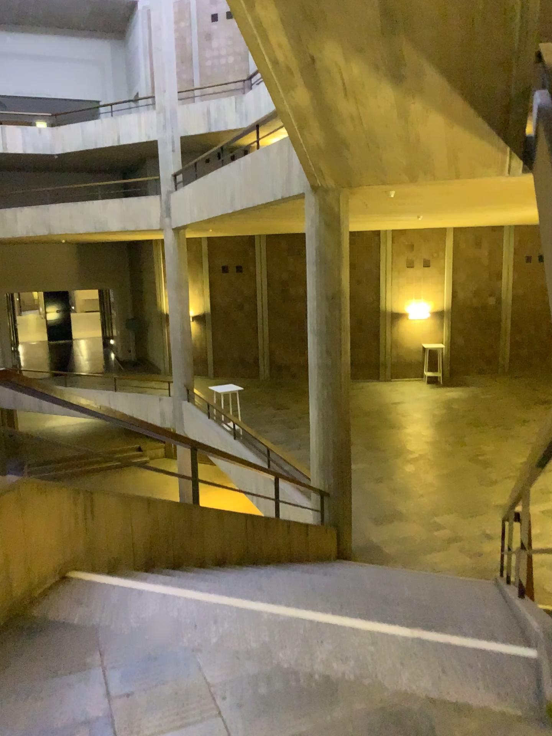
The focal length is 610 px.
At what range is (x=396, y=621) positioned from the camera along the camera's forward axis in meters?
2.30

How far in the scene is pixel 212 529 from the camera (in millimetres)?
4254

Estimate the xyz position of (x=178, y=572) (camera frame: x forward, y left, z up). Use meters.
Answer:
(3.22, 0.51, -1.12)

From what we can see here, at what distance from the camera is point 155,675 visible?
2006 mm

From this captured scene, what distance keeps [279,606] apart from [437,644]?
2.02 ft

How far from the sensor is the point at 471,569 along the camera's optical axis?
4.51m

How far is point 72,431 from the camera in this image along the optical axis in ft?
9.55

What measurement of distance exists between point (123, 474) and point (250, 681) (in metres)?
1.58

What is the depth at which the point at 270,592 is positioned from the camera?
2785 mm

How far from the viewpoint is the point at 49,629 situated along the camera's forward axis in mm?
2285

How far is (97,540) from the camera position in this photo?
2.96 metres

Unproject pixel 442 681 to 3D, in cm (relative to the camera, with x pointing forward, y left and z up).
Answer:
(194, -53, -102)

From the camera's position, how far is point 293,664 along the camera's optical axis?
2.05 metres

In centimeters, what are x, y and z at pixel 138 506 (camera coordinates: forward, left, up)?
(334, 75, -80)
